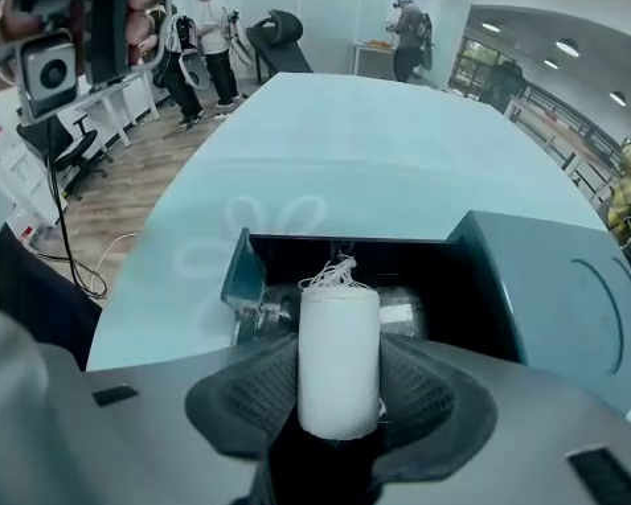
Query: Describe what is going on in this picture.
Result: A gripper with dark, textured fingers holds a white cylinder with loose strands at its top, above a light-colored table. Behind the cylinder is an open dark compartment with a clear plastic item inside, next to a blue-grey cover. Several people stand in the bright room beyond, which has a wood-look floor and white desks.
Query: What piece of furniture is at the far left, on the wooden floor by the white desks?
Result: A black office chair
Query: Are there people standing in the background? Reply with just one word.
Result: Yes
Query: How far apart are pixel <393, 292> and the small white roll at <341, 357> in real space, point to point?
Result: Approximately 0.083 meters
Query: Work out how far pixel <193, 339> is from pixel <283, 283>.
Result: Approximately 0.084 meters
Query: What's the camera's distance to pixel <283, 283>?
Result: Approximately 0.162 meters
